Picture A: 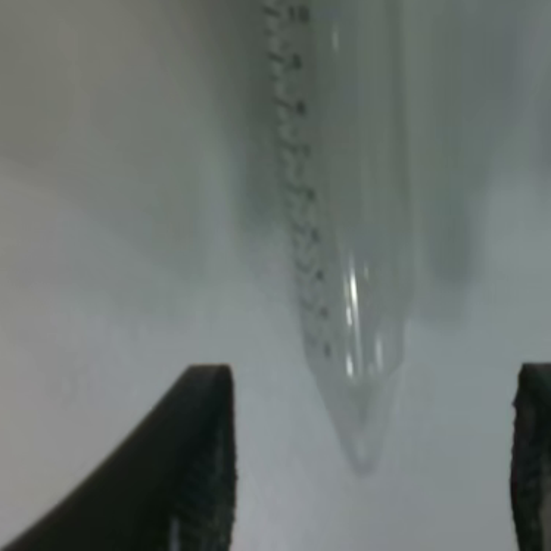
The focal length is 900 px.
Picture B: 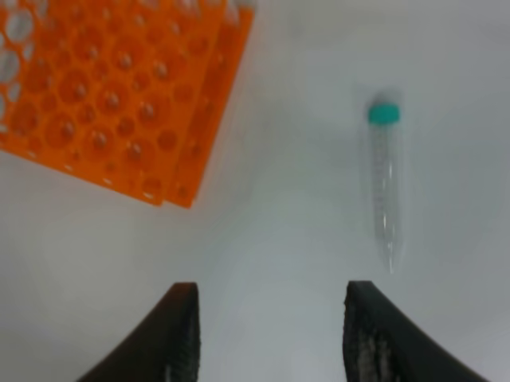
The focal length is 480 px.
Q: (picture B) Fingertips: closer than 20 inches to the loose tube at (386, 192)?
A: Yep.
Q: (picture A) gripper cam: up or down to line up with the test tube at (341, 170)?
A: Up.
